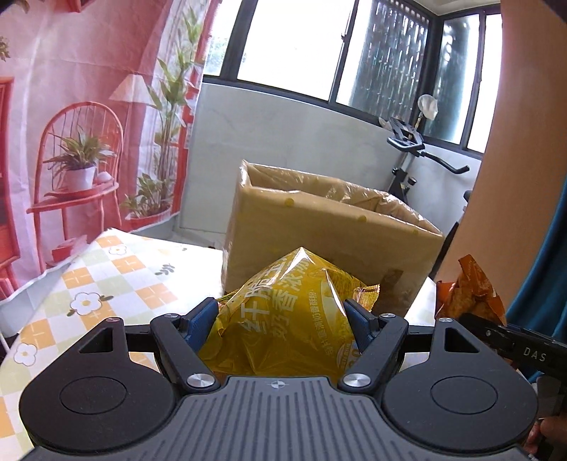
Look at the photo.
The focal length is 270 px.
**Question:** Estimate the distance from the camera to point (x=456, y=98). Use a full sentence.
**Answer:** Point (x=456, y=98) sits 1410 millimeters from the camera.

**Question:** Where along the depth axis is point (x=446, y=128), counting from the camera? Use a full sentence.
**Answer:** The camera depth at point (x=446, y=128) is 1521 millimeters.

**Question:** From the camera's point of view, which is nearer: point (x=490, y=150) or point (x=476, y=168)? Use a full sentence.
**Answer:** In the depth comparison of point (x=490, y=150) and point (x=476, y=168), the closer one is point (x=490, y=150).

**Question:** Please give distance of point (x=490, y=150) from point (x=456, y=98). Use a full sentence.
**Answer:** Measured point to point, point (x=490, y=150) and point (x=456, y=98) are 1359 millimeters apart.

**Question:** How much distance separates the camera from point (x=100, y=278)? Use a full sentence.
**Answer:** In camera coordinates, point (x=100, y=278) has a depth of 385 millimeters.

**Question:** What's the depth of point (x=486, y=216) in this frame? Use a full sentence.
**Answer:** The range from the camera to point (x=486, y=216) is 565 millimeters.

